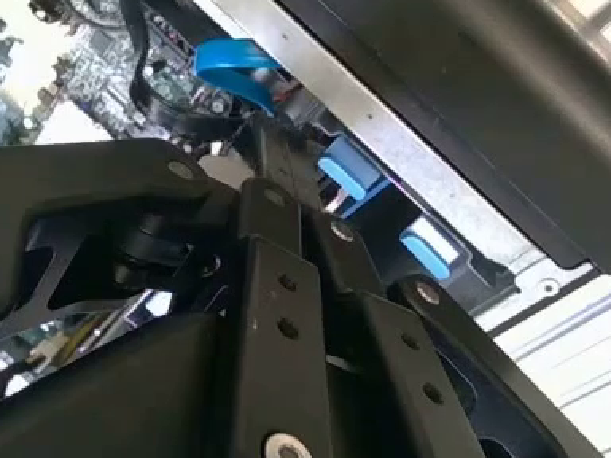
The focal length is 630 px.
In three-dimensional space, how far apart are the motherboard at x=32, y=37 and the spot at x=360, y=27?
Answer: 0.261 m.
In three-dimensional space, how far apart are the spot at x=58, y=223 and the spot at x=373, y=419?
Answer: 0.052 m.
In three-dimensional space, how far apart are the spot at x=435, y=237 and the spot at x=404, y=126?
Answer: 0.039 m.
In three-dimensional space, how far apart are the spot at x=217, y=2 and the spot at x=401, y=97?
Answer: 0.050 m.
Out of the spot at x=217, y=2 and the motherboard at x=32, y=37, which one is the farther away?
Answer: The motherboard at x=32, y=37.
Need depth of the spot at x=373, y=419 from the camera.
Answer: 0.088 m.
